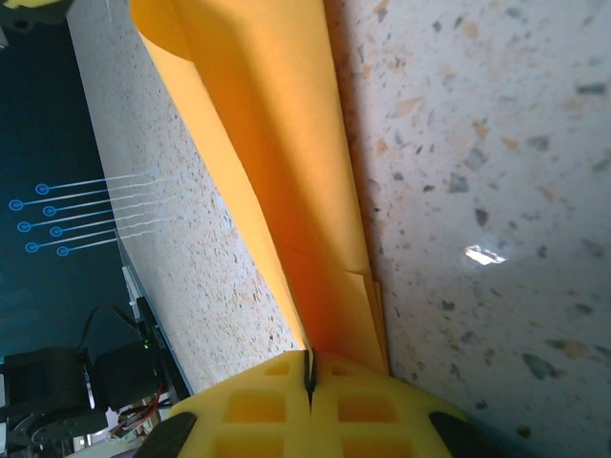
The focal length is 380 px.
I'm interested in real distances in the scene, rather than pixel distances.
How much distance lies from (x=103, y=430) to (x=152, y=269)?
0.582 feet

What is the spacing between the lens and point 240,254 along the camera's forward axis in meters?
0.137

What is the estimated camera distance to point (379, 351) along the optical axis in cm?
7.6

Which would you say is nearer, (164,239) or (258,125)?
(258,125)

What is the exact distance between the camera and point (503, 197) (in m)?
0.048

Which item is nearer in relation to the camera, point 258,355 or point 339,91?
point 339,91

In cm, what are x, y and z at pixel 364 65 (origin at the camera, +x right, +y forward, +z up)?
(1.0, 6.2, 2.8)

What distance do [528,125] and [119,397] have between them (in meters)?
0.442

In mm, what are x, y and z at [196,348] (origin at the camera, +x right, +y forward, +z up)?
(-78, 264, -82)

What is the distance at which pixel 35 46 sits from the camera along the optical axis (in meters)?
0.511

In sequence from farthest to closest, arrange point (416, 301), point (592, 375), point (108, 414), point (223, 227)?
point (108, 414), point (223, 227), point (416, 301), point (592, 375)

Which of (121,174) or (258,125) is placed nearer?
(258,125)

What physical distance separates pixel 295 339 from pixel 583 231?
87 mm

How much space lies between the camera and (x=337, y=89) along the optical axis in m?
0.066

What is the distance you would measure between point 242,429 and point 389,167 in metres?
0.048

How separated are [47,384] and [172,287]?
0.611ft

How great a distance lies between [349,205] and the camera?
0.071 metres

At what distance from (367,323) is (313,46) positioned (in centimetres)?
5.4

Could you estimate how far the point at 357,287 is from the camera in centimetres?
7.5

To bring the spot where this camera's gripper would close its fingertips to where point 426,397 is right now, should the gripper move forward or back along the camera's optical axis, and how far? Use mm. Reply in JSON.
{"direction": "back", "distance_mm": 26}

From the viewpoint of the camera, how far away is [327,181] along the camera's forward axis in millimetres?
72

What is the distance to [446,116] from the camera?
5.2 centimetres

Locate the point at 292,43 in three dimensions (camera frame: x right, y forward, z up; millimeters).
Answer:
(-3, 67, 34)

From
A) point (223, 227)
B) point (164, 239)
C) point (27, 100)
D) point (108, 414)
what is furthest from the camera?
point (27, 100)

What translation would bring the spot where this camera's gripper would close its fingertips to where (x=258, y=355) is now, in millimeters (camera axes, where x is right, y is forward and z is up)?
(-21, 56, -14)

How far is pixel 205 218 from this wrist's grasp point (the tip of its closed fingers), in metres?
0.093

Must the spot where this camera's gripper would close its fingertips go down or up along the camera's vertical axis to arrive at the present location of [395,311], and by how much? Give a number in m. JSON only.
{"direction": "up", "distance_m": 0.020}
